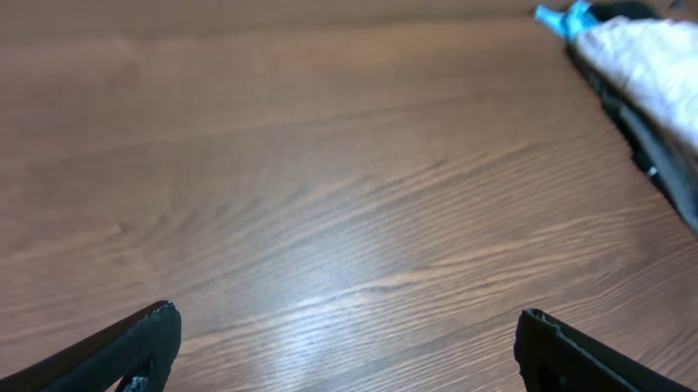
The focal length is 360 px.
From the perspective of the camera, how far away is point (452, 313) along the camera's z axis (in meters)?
0.371

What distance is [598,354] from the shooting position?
0.223 feet

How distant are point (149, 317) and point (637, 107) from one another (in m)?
0.678

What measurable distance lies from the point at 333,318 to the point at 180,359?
0.138 metres

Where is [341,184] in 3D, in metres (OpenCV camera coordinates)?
(-0.010, -0.015, 0.409)

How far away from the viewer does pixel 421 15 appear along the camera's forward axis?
1.884 feet

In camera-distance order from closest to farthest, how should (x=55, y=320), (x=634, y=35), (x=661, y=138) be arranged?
(x=55, y=320), (x=661, y=138), (x=634, y=35)

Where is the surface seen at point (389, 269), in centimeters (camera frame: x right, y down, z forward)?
(4.2, 7.7, 37.7)

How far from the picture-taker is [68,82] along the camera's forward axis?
393 mm

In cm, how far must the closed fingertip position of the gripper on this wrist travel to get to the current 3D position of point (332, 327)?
26.2

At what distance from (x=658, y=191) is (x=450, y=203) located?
342mm

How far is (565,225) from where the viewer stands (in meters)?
0.453

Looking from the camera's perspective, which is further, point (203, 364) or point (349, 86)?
point (349, 86)

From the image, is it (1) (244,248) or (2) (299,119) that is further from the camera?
(2) (299,119)

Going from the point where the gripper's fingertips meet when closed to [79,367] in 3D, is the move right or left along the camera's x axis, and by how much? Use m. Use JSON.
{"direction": "left", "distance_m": 0.046}

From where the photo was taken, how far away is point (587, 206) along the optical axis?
47.4 centimetres

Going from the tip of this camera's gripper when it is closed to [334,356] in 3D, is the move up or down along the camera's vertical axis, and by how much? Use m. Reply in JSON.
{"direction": "down", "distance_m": 0.115}

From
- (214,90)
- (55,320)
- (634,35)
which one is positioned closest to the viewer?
(55,320)

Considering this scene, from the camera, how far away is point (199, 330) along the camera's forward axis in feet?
1.032

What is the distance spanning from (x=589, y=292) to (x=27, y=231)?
1.942ft

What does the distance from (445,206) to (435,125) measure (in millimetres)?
120

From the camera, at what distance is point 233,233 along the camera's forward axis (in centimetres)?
35.9

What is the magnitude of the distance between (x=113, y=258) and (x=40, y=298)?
0.198 ft

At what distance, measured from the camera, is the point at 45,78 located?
1.274ft

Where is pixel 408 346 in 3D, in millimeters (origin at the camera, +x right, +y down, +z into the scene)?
(57, 147, 347)

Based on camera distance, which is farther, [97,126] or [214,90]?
[214,90]

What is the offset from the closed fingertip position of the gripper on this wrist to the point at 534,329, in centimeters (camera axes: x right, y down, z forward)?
(4.7, -0.1, -0.8)
